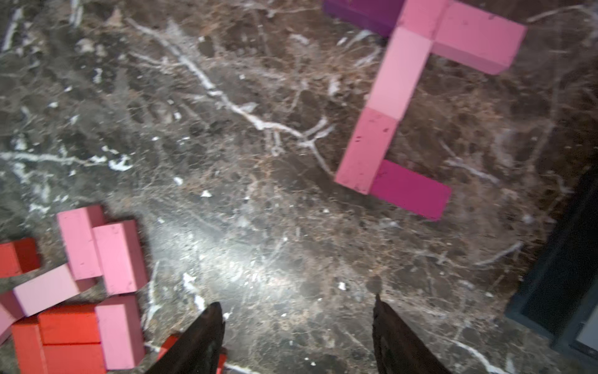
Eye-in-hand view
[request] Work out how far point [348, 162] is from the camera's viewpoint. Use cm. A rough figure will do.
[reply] about 17 cm
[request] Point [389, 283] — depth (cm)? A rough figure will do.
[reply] about 19 cm
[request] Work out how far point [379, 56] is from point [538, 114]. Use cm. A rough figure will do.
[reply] about 14 cm
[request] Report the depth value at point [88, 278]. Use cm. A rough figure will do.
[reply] about 20 cm
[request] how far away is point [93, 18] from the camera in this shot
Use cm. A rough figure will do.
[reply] about 19 cm
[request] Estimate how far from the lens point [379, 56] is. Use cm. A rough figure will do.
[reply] about 18 cm
